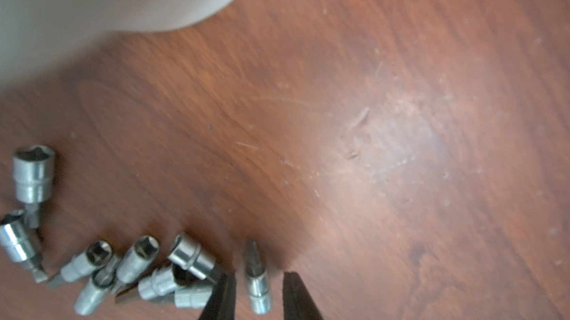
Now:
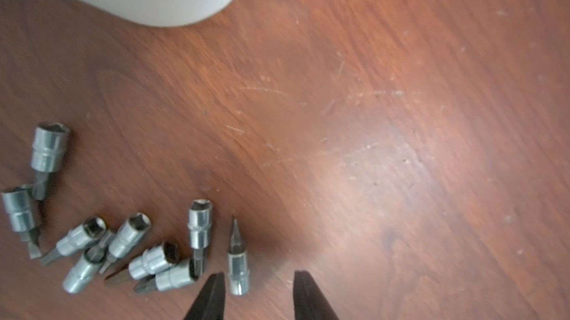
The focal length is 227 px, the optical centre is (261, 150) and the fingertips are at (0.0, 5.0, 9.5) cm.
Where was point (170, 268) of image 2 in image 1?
[181, 290]
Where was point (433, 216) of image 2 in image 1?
[468, 230]
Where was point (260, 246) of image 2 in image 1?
[278, 263]
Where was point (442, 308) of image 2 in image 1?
[465, 313]
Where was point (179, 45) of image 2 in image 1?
[173, 47]
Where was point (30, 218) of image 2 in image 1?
[28, 247]
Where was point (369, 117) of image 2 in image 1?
[408, 128]
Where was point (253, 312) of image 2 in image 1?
out of view
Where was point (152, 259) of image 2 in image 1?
[161, 281]
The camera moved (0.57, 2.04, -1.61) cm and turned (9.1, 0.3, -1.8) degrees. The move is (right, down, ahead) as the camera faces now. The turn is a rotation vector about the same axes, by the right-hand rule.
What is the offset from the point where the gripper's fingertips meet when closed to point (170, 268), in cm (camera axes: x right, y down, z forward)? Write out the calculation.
In image 1: (181, 290)
Lens distortion: small
Corrected for the turn = (181, 290) rotated by (-9.1, -0.3, 1.8) degrees = (164, 343)
Disparity in y = 343 - 268 = 75 px
Pixels from centre = 343 - 150 = 193 px
Depth = (focal length * move down - pixels from centre * move ahead) / disparity = (227 * 2.04 - 193 * (-1.61)) / 75 = (463.08 - (-310.73)) / 75 = 773.81 / 75 = 10.3 cm
Right of the camera: about -4.1 cm
Down from the camera: about 5.0 cm
From the fingertips = (right, down, depth) - fingertips = (-4.1, 5.0, 10.3) - (0.0, 5.0, 9.5) = (-4.1, 0.0, 0.8) cm
Would closing now pinch that exact spot? maybe
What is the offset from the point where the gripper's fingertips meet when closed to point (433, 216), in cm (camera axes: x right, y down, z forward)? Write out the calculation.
In image 1: (468, 230)
Lens distortion: small
Corrected for the turn = (468, 230) rotated by (-9.1, -0.3, 1.8) degrees = (478, 280)
Disparity in y = 280 - 216 = 64 px
Pixels from centre = 280 - 150 = 130 px
Depth = (focal length * move down - pixels from centre * move ahead) / disparity = (227 * 2.04 - 130 * (-1.61)) / 64 = (463.08 - (-209.3)) / 64 = 672.38 / 64 = 10.5 cm
Right of the camera: about 7.9 cm
Down from the camera: about 2.9 cm
From the fingertips = (right, down, depth) - fingertips = (7.9, 2.9, 10.5) - (0.0, 5.0, 9.5) = (7.9, -2.1, 1.0) cm
Would closing now pinch that exact spot? no
